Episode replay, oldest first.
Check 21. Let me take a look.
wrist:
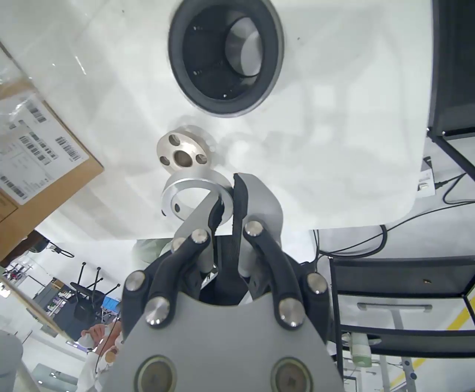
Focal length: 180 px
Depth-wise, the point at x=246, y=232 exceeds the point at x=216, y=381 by 40 millimetres.
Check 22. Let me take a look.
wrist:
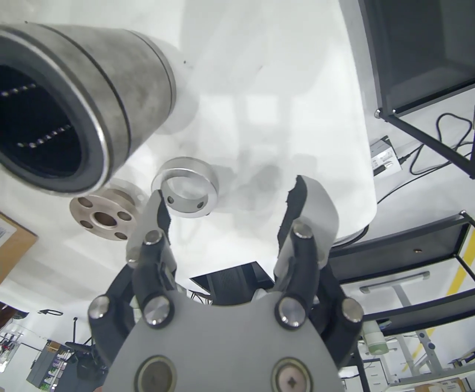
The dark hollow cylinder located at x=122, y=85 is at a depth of 55 millimetres.
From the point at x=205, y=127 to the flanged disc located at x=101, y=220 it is 119 millimetres.
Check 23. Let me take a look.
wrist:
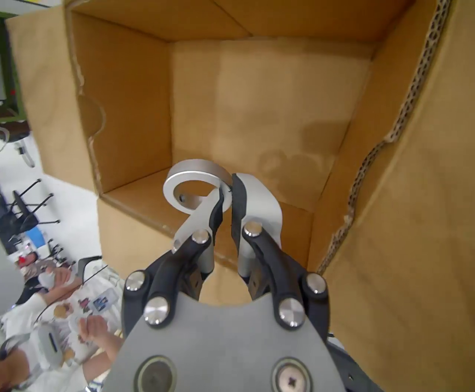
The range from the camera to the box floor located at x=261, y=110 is 255 millimetres.
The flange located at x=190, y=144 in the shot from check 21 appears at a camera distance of 161 millimetres.
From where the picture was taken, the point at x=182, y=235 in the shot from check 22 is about 186 millimetres away.
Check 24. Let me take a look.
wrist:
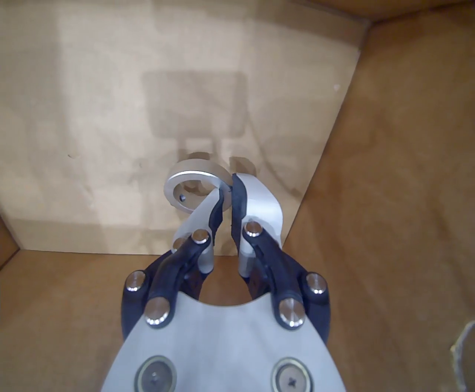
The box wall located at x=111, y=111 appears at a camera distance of 116 millimetres.
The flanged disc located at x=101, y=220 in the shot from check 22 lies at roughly 149 millimetres from the camera.
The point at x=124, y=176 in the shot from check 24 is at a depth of 141 millimetres.
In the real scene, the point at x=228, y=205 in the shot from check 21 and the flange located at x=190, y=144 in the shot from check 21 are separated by 73 millimetres, point to point.
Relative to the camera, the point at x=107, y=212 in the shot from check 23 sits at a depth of 262 millimetres.
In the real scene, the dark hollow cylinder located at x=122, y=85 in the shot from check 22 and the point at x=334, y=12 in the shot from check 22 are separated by 97 millimetres, point to point.
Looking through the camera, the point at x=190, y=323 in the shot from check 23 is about 54 millimetres away.
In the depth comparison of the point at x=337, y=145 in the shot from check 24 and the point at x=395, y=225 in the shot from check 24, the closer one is the point at x=395, y=225 in the shot from check 24.
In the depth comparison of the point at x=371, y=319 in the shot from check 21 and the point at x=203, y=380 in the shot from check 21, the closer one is the point at x=203, y=380 in the shot from check 21.
